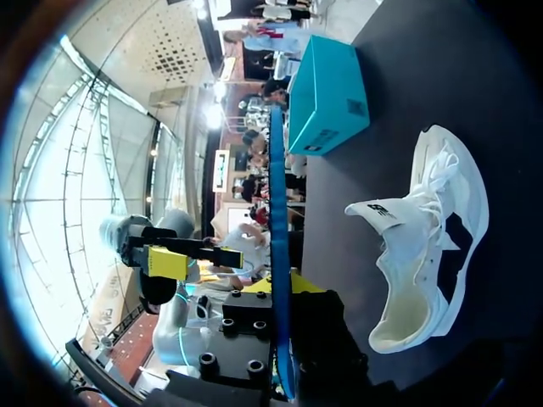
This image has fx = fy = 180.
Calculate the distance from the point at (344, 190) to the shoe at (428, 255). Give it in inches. 15.8 inches
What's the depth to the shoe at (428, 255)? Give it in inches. 4.7 inches
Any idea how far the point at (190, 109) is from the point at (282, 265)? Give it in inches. 264.5 inches
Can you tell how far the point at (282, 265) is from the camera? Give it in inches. 2.9 inches
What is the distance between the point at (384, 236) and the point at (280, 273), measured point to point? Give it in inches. 3.2 inches
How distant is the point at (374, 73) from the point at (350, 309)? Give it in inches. 24.3 inches
